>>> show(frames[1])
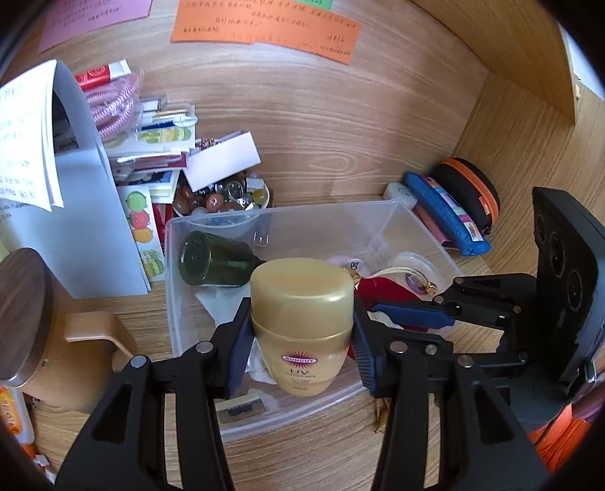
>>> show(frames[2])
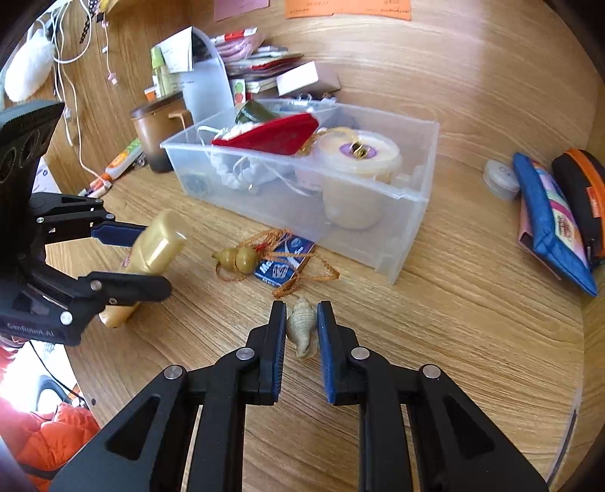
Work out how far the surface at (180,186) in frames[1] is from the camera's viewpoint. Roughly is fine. 20 cm.
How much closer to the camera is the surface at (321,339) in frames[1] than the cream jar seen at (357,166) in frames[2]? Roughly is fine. 6 cm.
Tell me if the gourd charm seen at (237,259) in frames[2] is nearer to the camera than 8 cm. No.
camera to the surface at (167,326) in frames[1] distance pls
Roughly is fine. 17 cm.
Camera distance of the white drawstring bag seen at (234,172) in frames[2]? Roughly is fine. 17 cm.
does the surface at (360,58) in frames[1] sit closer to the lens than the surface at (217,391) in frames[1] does No.
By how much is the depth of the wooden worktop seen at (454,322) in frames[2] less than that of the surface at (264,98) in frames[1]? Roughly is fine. 9 cm.
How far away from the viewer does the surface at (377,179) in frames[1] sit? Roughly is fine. 39 cm.
